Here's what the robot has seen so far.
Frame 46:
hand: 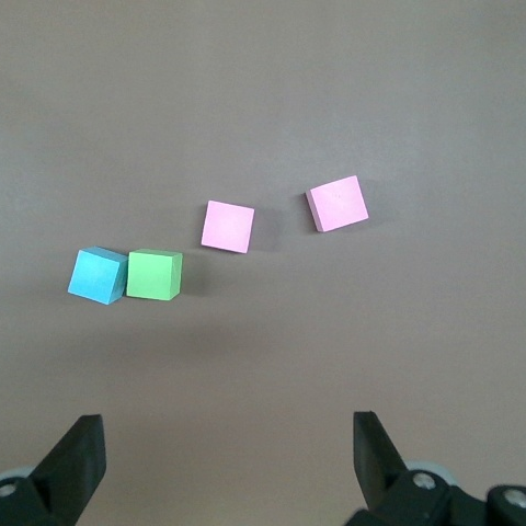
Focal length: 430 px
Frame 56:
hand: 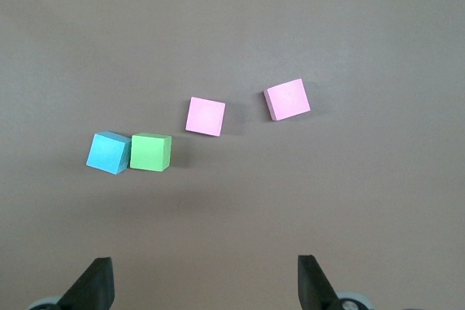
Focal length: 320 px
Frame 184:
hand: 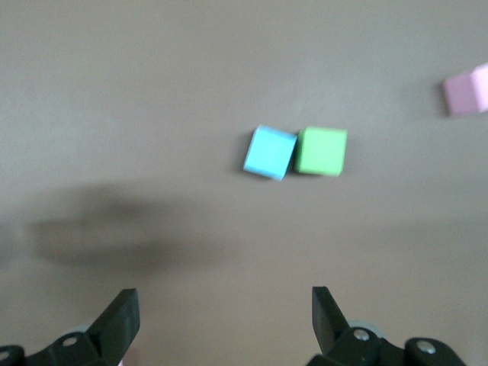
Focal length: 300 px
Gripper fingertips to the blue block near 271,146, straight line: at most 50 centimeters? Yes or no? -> Yes
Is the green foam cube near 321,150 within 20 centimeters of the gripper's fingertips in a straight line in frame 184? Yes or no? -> No
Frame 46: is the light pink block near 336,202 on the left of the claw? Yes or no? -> No
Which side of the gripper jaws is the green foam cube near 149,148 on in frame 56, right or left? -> left
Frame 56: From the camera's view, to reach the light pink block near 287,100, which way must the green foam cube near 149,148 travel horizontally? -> right
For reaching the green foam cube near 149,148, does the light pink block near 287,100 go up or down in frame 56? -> down
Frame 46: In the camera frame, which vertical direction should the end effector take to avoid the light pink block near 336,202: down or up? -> down
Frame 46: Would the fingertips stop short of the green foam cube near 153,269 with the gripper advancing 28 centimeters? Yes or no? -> Yes
